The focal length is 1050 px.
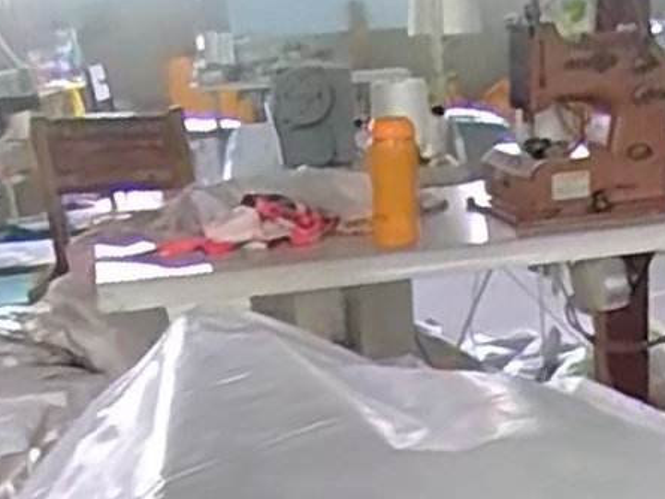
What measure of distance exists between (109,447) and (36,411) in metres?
1.138

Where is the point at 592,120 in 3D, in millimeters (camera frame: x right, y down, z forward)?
(399, -199, 1602)

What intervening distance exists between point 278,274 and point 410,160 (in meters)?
0.233

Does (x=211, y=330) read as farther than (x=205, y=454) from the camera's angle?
Yes

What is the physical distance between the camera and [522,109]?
1.548m

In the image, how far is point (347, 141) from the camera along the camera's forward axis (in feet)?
7.171

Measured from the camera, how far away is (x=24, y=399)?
71.96 inches

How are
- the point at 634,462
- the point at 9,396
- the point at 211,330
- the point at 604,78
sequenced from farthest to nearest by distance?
the point at 9,396
the point at 604,78
the point at 211,330
the point at 634,462

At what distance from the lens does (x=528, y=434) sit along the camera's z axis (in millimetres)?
567

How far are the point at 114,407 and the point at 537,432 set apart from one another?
0.328 metres

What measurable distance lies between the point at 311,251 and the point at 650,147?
52.4 centimetres

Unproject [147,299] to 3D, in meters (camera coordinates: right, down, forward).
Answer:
(-0.239, 0.066, 1.381)

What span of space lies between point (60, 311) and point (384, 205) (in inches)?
40.86

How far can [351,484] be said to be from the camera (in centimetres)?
52.2

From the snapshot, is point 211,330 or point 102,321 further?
point 102,321

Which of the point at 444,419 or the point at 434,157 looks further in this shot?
the point at 434,157

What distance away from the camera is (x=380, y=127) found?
4.582ft

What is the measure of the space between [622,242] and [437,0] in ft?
2.338

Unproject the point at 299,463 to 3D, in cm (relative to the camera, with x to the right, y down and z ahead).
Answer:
(-1.7, 11.2, 54.7)

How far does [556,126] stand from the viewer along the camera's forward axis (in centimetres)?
160.6

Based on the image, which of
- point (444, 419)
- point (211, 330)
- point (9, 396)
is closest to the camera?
point (444, 419)

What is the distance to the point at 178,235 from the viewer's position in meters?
1.533

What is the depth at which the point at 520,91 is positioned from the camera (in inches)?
58.97
